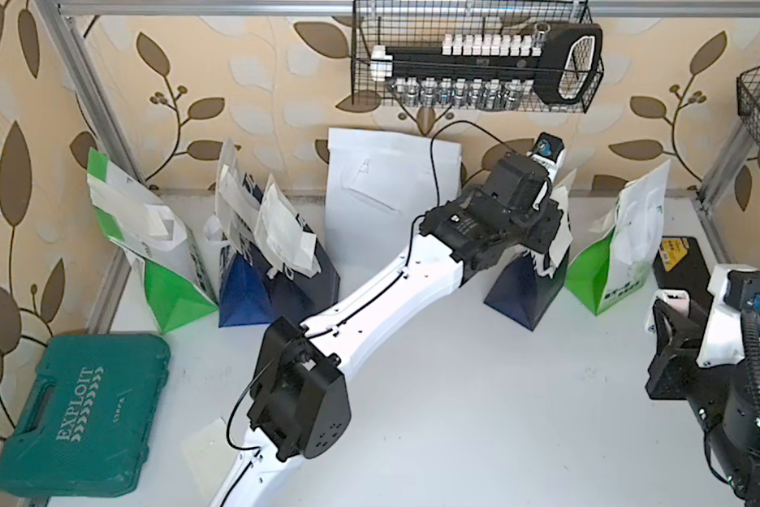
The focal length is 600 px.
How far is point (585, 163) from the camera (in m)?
1.205
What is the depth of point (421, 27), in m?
0.951
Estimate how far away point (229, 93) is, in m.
1.084
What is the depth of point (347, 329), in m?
0.577
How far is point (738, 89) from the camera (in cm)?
88.0
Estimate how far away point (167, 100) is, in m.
1.103
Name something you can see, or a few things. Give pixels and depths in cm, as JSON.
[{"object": "blue white Cheerful bag", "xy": [246, 296], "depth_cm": 100.8}, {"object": "black socket set holder", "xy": [559, 62], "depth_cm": 84.7}, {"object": "green tool case", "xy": [87, 424], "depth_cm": 87.2}]
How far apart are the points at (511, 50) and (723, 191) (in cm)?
65.7
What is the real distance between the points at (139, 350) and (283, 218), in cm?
32.5
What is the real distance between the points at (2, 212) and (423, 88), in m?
0.631
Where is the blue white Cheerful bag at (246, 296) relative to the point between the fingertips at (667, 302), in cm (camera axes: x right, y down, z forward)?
-53.0, 2.2, 38.5
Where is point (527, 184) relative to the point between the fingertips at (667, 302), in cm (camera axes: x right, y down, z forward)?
-13.5, -12.9, 4.8
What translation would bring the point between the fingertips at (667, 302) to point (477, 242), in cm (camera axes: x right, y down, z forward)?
-19.6, -6.3, 1.6
